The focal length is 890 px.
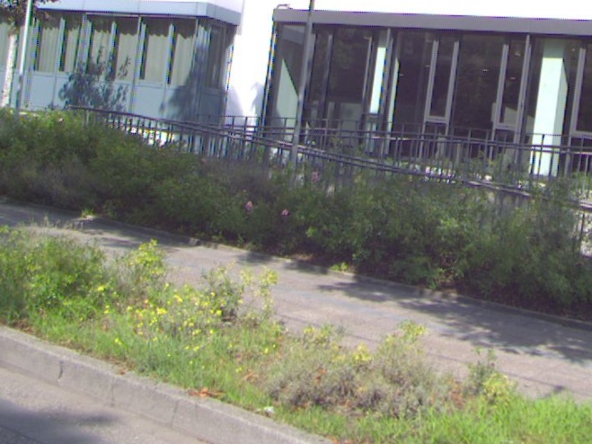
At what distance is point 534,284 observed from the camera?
30.9 feet

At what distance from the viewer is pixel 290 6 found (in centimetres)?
2121

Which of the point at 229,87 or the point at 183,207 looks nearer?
the point at 183,207

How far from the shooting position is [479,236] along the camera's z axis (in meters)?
9.78

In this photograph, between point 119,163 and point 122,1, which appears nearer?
point 119,163

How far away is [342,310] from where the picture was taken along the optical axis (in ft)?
27.2

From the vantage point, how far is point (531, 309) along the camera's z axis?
9.06m

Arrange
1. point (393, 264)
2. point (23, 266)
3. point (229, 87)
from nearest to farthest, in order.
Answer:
point (23, 266)
point (393, 264)
point (229, 87)

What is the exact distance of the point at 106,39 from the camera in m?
23.1

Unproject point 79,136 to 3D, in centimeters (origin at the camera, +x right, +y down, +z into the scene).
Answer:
(-353, -139, 1517)

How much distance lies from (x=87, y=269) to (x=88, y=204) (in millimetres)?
6720

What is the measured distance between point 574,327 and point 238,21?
1445cm

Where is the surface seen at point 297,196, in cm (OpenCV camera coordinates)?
(5, -31, 1104)

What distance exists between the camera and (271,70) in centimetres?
2161

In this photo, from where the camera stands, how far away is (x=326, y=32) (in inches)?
911

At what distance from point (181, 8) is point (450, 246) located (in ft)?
42.0

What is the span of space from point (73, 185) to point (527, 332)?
25.7ft

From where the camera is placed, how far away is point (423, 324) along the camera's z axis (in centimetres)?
812

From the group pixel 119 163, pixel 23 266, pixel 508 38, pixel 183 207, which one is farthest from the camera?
pixel 508 38

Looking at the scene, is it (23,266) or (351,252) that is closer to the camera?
(23,266)

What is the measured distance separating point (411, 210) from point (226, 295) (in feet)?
16.2

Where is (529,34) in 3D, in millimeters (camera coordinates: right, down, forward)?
(4717, -3630, 17319)

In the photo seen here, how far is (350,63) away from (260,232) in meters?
13.5
